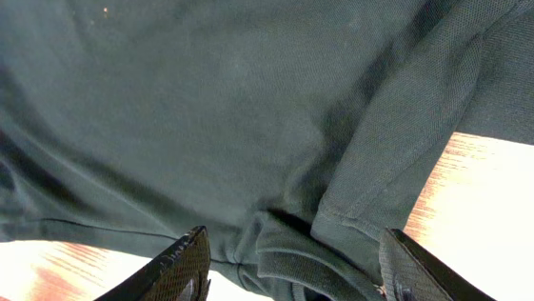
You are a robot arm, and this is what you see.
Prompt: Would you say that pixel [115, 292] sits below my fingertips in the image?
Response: Yes

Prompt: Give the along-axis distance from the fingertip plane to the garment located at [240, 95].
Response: 5.6 in

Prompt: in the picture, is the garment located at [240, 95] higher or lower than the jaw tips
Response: Higher

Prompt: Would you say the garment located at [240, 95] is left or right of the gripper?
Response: Left

